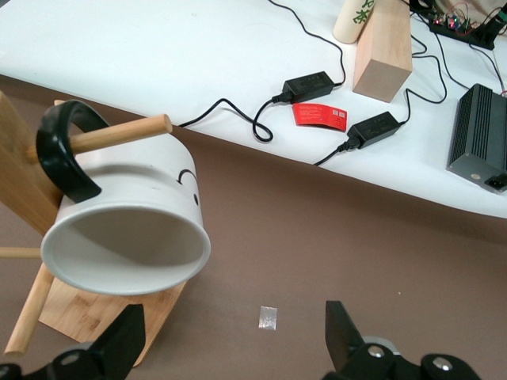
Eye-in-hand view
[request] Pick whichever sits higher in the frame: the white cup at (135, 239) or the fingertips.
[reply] The white cup at (135, 239)
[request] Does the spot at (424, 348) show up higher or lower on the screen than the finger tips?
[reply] Lower
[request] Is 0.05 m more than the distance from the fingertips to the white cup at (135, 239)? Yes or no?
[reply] No
